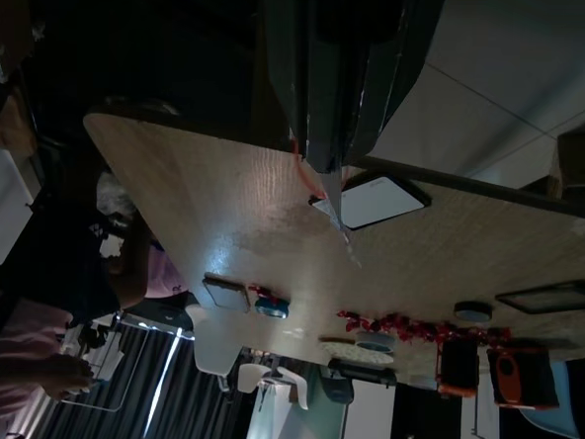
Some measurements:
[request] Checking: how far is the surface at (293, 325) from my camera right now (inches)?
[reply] 35.2 in
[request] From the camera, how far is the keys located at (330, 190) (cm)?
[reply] 11.7 cm
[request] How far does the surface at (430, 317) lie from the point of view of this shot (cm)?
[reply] 63.5 cm
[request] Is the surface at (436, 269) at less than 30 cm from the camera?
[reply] No
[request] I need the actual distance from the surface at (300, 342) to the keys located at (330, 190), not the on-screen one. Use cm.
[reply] 103.1 cm
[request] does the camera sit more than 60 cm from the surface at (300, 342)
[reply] Yes
